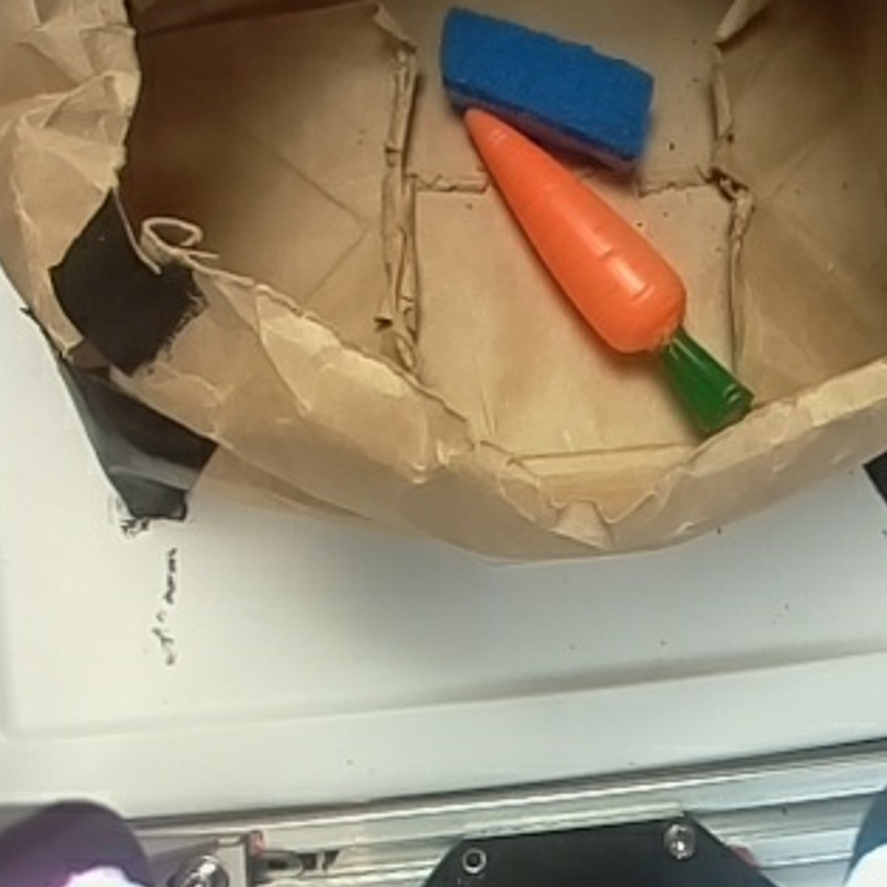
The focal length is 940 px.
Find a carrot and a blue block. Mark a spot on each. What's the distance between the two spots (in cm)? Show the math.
Carrot: at (580, 241), depth ≈ 27.7 cm
Blue block: at (546, 83), depth ≈ 28.0 cm
Difference in the image plane ≈ 5.1 cm
Depth difference = 28.0 − 27.7 = 0.3 cm
Total distance = √(difference in the image plane² + depth difference²) = √(5.1² + 0.3²) = 5.1 cm
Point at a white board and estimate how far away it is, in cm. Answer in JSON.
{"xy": [546, 637], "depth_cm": 28.5}
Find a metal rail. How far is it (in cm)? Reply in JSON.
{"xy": [744, 803], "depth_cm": 27.5}
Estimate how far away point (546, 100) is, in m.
0.28
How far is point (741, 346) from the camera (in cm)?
28.2
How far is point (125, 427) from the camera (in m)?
0.20
